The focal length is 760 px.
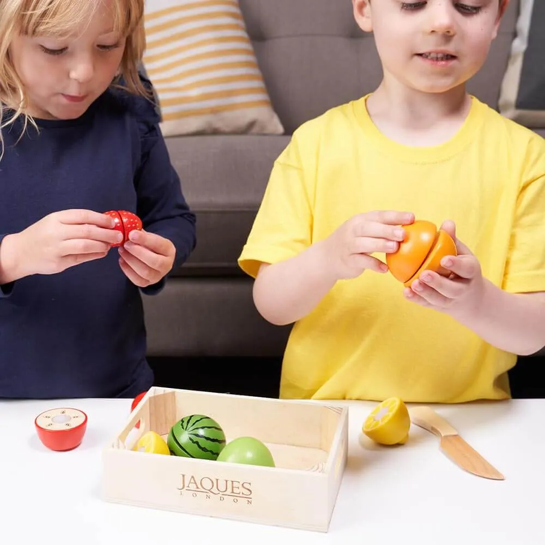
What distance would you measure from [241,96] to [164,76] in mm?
221

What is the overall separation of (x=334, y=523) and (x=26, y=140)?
2.32 feet

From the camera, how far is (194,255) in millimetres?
1883

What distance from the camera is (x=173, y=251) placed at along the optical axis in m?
1.03

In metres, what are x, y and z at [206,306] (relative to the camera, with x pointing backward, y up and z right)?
(-1.97, -0.09, -0.17)

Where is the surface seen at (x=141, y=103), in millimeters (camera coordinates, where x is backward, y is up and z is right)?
(-1188, 266, -205)

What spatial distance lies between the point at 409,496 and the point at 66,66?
2.23 feet

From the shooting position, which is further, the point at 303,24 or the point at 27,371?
the point at 303,24

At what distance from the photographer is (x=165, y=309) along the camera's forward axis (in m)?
1.99

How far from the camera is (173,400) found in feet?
2.72

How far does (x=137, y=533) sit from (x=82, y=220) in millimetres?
363

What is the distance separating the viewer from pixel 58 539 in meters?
0.65

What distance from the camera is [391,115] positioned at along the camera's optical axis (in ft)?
3.54

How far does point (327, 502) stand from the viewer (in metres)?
0.67

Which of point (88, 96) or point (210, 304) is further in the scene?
point (210, 304)

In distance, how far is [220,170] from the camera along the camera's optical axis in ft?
6.07

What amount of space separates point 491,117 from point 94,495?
0.74 metres

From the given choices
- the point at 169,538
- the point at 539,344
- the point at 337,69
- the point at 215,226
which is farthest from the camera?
the point at 337,69

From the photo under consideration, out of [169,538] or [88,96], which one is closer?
[169,538]

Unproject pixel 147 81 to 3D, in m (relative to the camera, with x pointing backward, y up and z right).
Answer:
(-1.22, 0.31, -0.20)

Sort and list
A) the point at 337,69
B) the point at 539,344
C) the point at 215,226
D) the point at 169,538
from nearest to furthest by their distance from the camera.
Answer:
1. the point at 169,538
2. the point at 539,344
3. the point at 215,226
4. the point at 337,69

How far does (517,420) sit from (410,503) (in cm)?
24

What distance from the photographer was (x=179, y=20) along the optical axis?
2064 mm
